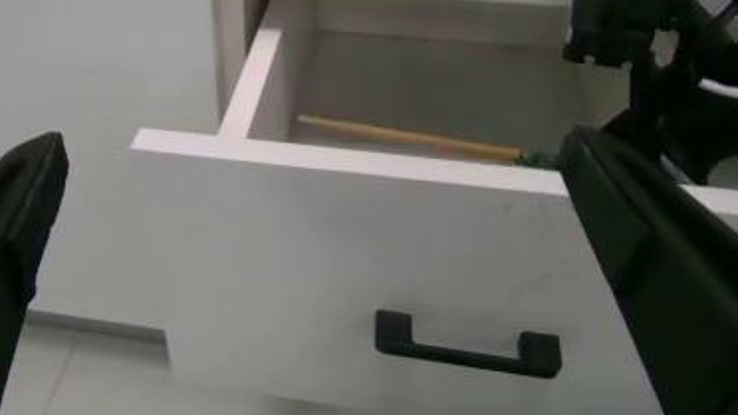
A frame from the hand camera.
Relative to the camera, the spot at pixel (131, 402) is deeper than the spot at pixel (145, 48) by 26cm.
Relative to the camera, the spot at pixel (145, 350) is deeper than the spot at pixel (395, 233) by 43cm.
Relative to the camera, the spot at pixel (58, 414) is deeper than the spot at pixel (502, 380) by 30cm.
Judging by eye, the spot at pixel (235, 253) is 36cm from the camera.
As the crow flies, the spot at pixel (131, 402) to the spot at pixel (502, 380) is 49cm.
The distance separating the spot at pixel (235, 253) and the spot at pixel (395, 233) is roughly 9cm.
